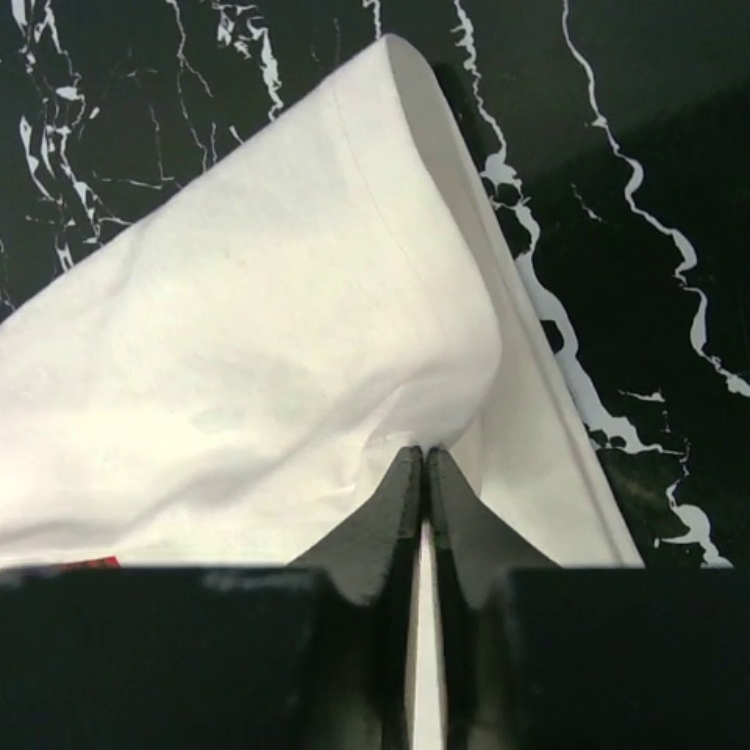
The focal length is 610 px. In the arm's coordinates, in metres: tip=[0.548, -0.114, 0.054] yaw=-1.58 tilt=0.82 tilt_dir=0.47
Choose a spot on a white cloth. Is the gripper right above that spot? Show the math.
White cloth: pixel (208, 391)
Where the gripper would land: (464, 437)
Offset right in the picture ≈ -0.097 m
Offset up in the picture ≈ 0.005 m
Picture right, in the arm's axes = (cos(yaw), sin(yaw)) = (cos(-1.58), sin(-1.58)) = (-0.009, -1.000)
Picture up, in the arm's axes = (-sin(yaw), cos(yaw)) = (1.000, -0.009)
Move = offset right × picture right + offset up × picture up = -0.097 × (-0.009, -1.000) + 0.005 × (1.000, -0.009) = (0.006, 0.097) m
New position = tip + move = (0.548, -0.114) + (0.006, 0.097) = (0.554, -0.017) m
Length of the move = √(0.006² + 0.097²) = 0.097 m
Lined up (within 0.02 m)? 0.097 ≥ 0.02, so no
